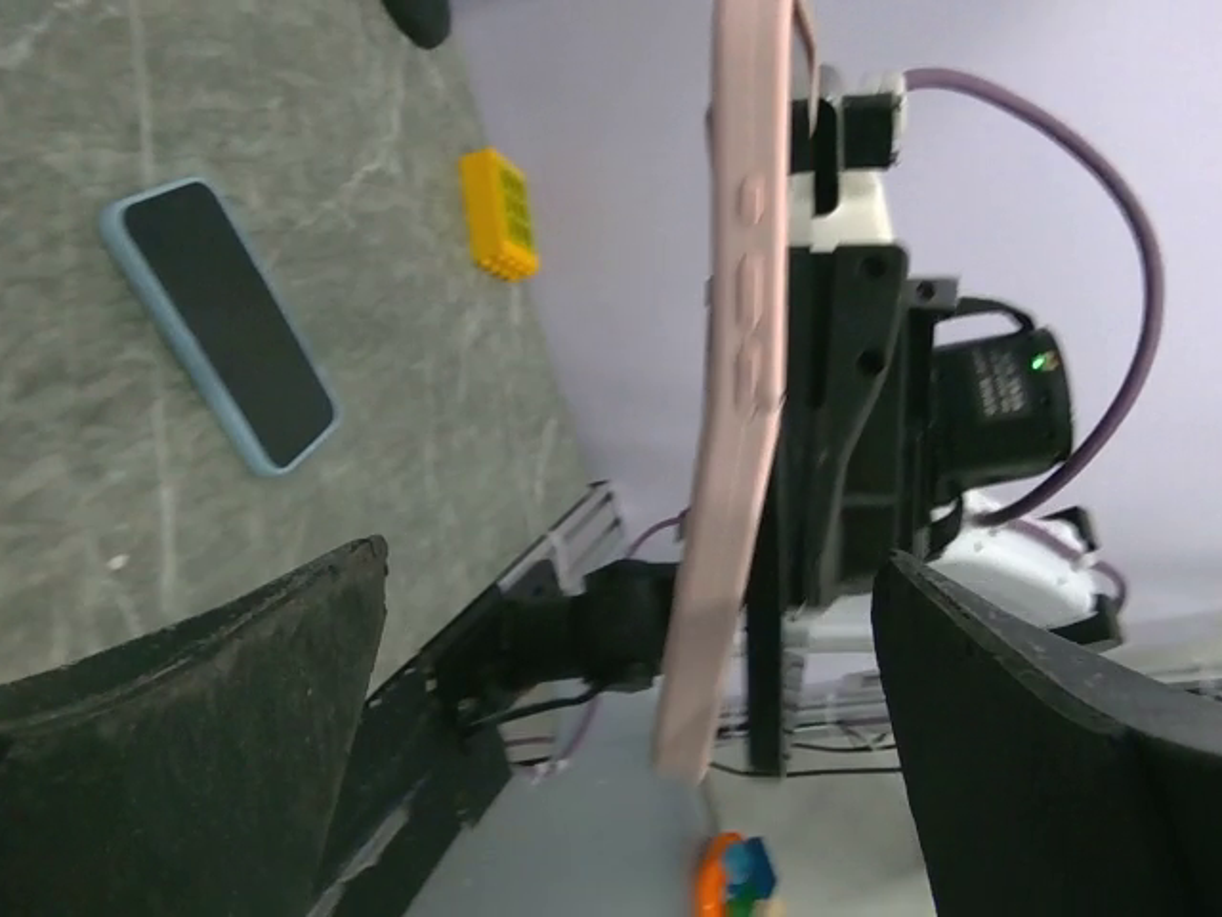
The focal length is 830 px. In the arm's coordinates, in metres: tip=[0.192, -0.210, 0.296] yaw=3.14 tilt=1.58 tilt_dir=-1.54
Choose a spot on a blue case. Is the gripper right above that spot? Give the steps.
Blue case: at (115, 237)
Where the gripper would land: (628, 560)
Error right in the picture ≈ -0.006 m
Error up in the picture ≈ 0.237 m
Picture right, in the arm's axes = (cos(yaw), sin(yaw)) = (cos(3.14), sin(3.14)) = (-1.000, 0.002)
Picture up, in the arm's axes = (-sin(yaw), cos(yaw)) = (-0.002, -1.000)
Move = error right × picture right + error up × picture up = -0.006 × (-1.000, 0.002) + 0.237 × (-0.002, -1.000) = (0.006, -0.237) m
Target = tip + move = (0.192, -0.210) + (0.006, -0.237) = (0.198, -0.447) m
Distance to move = √(0.006² + (-0.237)²) = 0.237 m
Lined up (within 0.02 m)? 0.237 ≥ 0.02, so no
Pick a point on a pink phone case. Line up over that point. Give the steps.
Pink phone case: at (739, 220)
Where the gripper would land: (628, 560)
Error right in the picture ≈ -0.038 m (measured in the arm's xy plane; from this camera angle, the point appears right of the landing spot)
Error up in the picture ≈ 0.035 m
Picture right, in the arm's axes = (cos(yaw), sin(yaw)) = (cos(3.14), sin(3.14)) = (-1.000, 0.002)
Picture up, in the arm's axes = (-sin(yaw), cos(yaw)) = (-0.002, -1.000)
Move = error right × picture right + error up × picture up = -0.038 × (-1.000, 0.002) + 0.035 × (-0.002, -1.000) = (0.038, -0.035) m
Target = tip + move = (0.192, -0.210) + (0.038, -0.035) = (0.230, -0.245) m
Distance to move = √(0.038² + (-0.035)²) = 0.052 m
Lined up to begin with (within 0.02 m)? 0.052 ≥ 0.02, so no
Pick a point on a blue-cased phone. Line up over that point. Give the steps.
Blue-cased phone: at (172, 237)
Where the gripper would land: (628, 560)
Error right in the picture ≈ 0.011 m (measured in the arm's xy plane; from this camera angle, the point appears left of the landing spot)
Error up in the picture ≈ 0.258 m
Picture right, in the arm's axes = (cos(yaw), sin(yaw)) = (cos(3.14), sin(3.14)) = (-1.000, 0.002)
Picture up, in the arm's axes = (-sin(yaw), cos(yaw)) = (-0.002, -1.000)
Move = error right × picture right + error up × picture up = 0.011 × (-1.000, 0.002) + 0.258 × (-0.002, -1.000) = (-0.012, -0.258) m
Target = tip + move = (0.192, -0.210) + (-0.012, -0.258) = (0.180, -0.468) m
Distance to move = √((-0.012)² + (-0.258)²) = 0.258 m
Lined up to begin with (within 0.02 m)? 0.258 ≥ 0.02, so no
